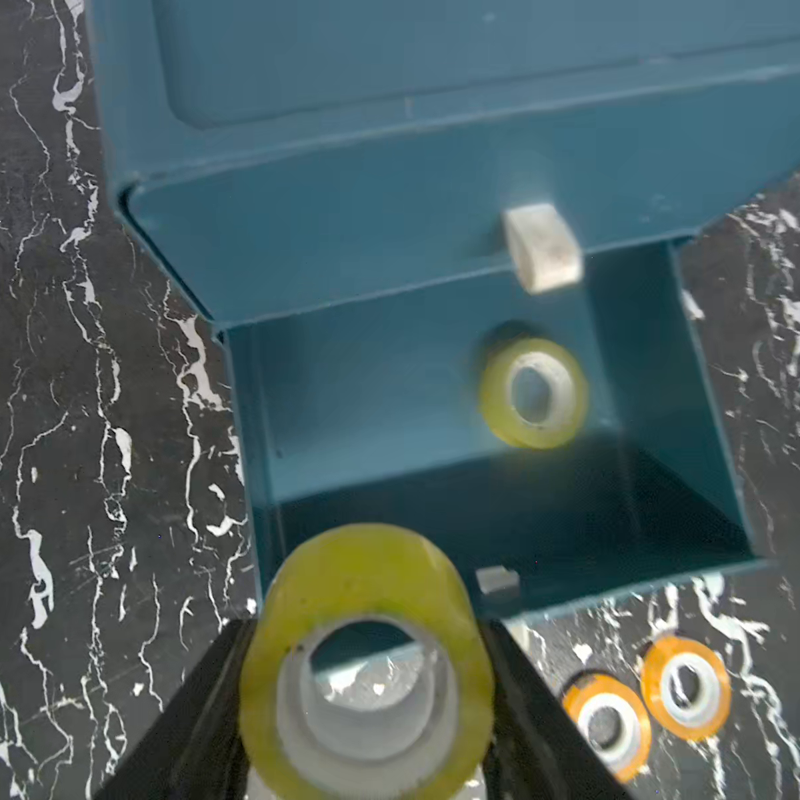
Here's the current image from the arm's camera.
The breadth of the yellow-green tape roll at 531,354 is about 2.0 inches.
